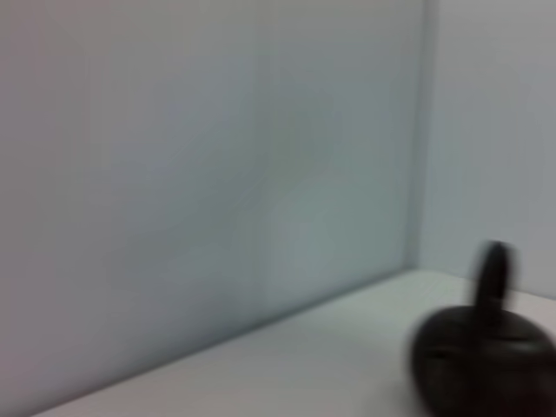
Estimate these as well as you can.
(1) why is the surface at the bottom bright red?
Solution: it's not red, it's white.
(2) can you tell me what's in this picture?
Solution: it's a blurry view of a dark, rounded object with an upright piece on top, sitting on a white surface in front of pale grey panels.
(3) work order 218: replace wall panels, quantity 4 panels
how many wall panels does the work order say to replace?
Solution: the work order says to replace 4 panels.
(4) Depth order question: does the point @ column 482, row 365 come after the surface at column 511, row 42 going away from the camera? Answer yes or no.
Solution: no
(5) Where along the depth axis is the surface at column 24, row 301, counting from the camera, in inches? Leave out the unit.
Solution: 17.0
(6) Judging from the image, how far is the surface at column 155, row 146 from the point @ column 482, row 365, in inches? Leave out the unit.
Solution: 13.4
